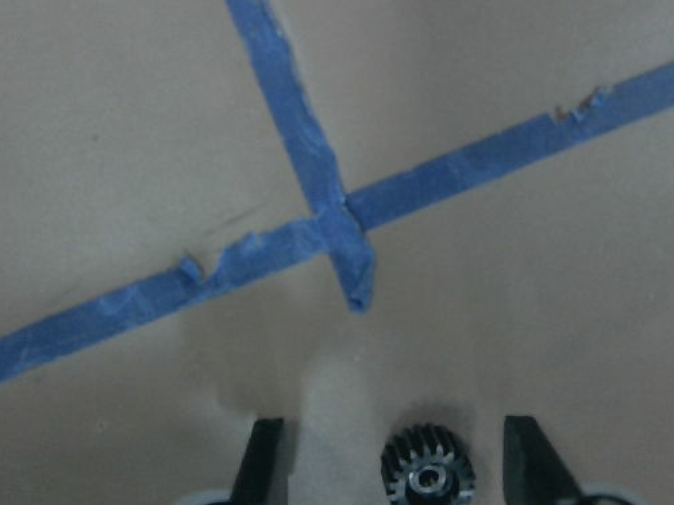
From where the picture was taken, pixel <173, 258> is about 14 centimetres away.
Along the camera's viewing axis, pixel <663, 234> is 15 centimetres out.
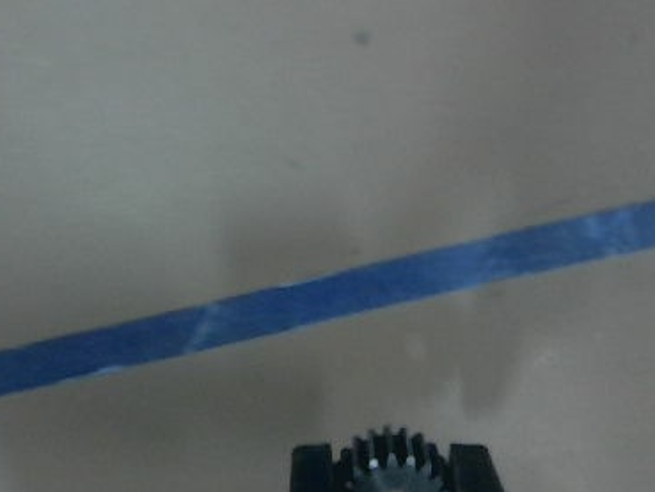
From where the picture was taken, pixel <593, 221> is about 17 centimetres away.
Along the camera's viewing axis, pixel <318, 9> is 16 centimetres out.
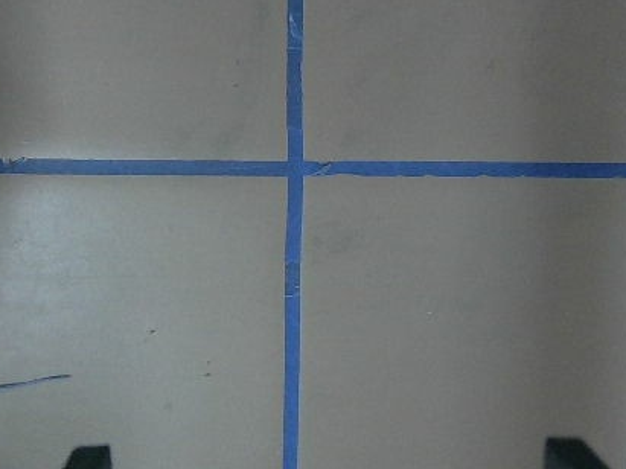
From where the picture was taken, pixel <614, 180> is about 47 centimetres away.
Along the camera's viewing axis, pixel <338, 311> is 48 centimetres out.
